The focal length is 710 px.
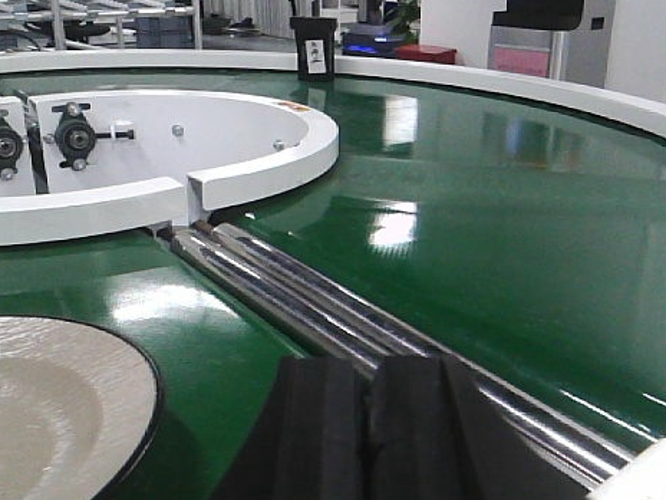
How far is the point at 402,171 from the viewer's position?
0.860 m

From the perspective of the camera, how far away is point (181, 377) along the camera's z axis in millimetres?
438

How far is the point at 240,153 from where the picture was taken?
1.126 metres

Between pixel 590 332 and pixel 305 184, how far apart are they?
1.354 ft

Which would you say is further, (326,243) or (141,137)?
(141,137)

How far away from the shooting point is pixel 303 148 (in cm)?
83.1

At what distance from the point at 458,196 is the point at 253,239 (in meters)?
0.247

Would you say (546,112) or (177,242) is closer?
(177,242)

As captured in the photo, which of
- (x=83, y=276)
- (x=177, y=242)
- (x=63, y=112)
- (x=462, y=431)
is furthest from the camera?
(x=63, y=112)

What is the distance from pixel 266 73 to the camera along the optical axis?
1.554 metres

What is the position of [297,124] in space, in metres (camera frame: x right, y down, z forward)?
(-0.050, -0.179, 1.005)

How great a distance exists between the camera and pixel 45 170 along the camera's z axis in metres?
1.112

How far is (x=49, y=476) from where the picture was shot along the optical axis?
1.120 feet

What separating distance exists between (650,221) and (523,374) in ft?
1.086

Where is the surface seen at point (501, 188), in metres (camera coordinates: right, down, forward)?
(0.190, -0.069, 0.792)

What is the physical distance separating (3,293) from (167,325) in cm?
15.1

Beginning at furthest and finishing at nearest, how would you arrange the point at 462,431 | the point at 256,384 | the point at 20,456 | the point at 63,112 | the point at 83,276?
the point at 63,112
the point at 83,276
the point at 256,384
the point at 20,456
the point at 462,431

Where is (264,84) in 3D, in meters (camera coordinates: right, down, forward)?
(-0.140, -0.339, 1.444)

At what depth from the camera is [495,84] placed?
136.4cm

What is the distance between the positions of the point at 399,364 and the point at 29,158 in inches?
43.07

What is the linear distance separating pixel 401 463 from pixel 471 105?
1.209 meters

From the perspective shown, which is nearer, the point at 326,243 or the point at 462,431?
the point at 462,431

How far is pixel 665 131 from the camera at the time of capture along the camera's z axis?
1018 millimetres
